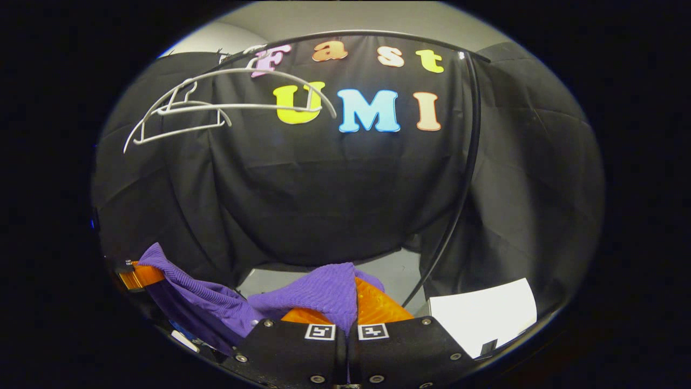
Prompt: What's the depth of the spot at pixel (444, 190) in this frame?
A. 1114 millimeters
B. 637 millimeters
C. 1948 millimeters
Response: A

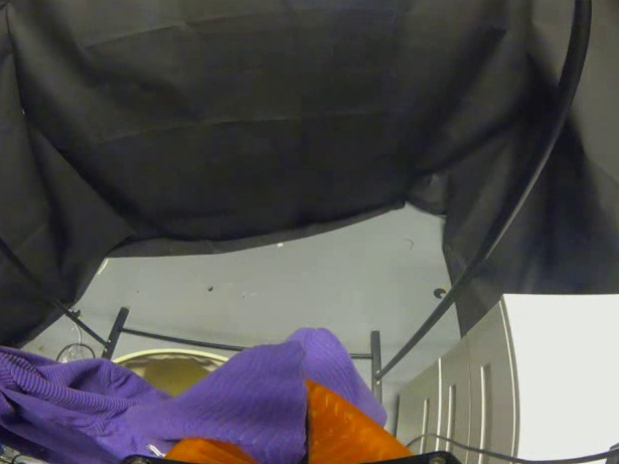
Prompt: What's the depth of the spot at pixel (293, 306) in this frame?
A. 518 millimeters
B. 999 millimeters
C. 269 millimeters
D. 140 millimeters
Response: B

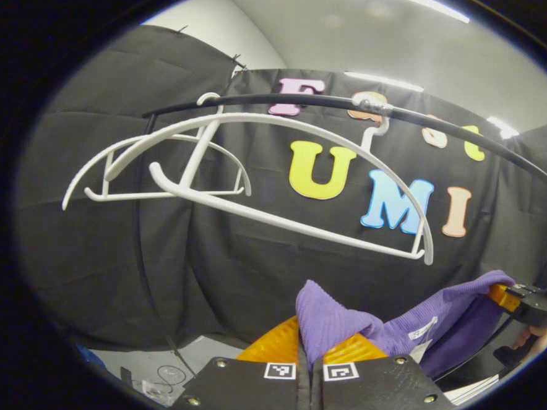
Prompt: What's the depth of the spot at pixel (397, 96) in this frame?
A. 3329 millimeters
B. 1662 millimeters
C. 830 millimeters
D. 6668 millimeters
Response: C

